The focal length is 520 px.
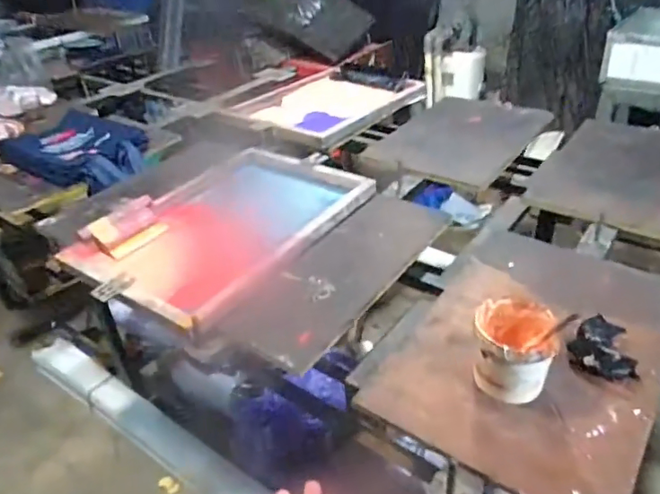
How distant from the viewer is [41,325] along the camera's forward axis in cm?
240.3

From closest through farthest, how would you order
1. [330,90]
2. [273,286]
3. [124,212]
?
[273,286], [124,212], [330,90]

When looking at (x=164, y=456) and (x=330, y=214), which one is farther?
(x=164, y=456)

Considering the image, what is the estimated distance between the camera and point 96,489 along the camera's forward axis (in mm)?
1775

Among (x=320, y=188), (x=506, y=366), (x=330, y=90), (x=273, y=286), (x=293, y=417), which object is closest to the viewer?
(x=506, y=366)

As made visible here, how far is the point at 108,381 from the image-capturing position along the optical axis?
6.589 feet

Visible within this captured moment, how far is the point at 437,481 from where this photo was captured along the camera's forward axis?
0.73 meters

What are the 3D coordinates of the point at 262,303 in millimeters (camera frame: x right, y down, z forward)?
(-141, 118, 1095)

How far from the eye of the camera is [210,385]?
178.1cm

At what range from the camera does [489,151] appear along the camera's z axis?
69.29 inches

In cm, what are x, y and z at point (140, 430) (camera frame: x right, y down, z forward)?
(-68.0, 66.1, 187.9)

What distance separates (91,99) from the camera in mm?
2586

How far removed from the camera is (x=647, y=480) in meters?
0.78

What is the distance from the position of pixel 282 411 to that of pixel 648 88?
6.581ft

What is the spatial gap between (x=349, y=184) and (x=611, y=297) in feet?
2.23

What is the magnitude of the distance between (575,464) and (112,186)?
1.47m

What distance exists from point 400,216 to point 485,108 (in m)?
0.94

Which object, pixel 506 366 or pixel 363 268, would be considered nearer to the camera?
pixel 506 366

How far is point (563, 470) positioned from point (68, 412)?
6.020 feet

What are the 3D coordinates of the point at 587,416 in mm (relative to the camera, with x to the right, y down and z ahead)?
(395, 260, 803)

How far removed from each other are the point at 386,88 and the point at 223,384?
1287 mm

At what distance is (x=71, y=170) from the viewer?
1713 millimetres

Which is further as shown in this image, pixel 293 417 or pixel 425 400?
pixel 293 417
